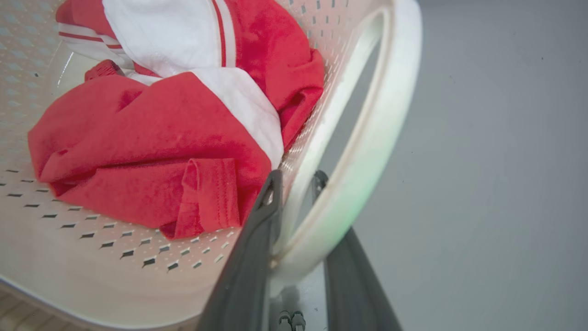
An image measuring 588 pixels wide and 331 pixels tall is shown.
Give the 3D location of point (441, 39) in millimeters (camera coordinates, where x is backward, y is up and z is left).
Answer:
(-465, 258, -314)

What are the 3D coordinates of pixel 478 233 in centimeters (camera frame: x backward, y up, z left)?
(-33.1, -10.9, -28.2)

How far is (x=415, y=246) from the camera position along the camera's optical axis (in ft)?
1.09

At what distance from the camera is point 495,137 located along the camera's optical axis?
1.089ft

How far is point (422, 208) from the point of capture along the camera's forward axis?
33.1cm

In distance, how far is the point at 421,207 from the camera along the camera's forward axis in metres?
0.33

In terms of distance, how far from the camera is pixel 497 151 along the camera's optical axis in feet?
1.08

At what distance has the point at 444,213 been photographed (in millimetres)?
332

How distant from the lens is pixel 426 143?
0.32m

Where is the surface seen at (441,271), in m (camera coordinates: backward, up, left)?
(-0.333, -0.167, -0.226)

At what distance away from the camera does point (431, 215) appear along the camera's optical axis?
1.090 feet

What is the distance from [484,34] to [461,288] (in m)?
0.53

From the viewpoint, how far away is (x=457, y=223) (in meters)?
0.33

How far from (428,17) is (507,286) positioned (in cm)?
51.6

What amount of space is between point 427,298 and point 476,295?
7.8cm

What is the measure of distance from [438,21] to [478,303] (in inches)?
21.47
